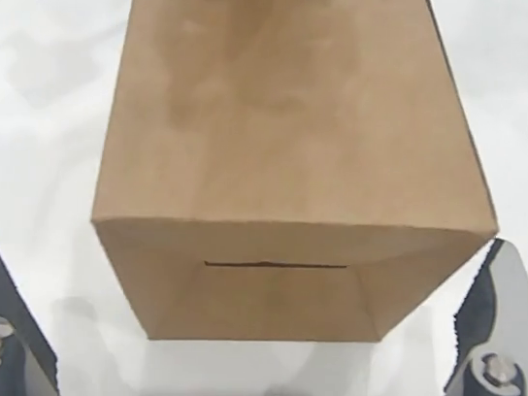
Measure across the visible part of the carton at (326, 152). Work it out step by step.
Actual span ≈ 8.2 cm
Opposite edges: (101, 164), (473, 145)
Apparent span = √((473 - 101)² + (164 - 145)²) = 372 px
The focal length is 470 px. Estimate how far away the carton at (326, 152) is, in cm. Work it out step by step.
Distance from the camera = focal length · actual span / apparent span = 470 · 8.2 / 372 = 10.4 cm
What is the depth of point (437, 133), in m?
0.105
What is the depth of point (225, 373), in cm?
15.2
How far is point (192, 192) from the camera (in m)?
0.093
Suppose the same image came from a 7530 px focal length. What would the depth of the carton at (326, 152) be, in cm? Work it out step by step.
Distance from the camera = focal length · actual span / apparent span = 7530 · 8.2 / 372 = 166.0 cm
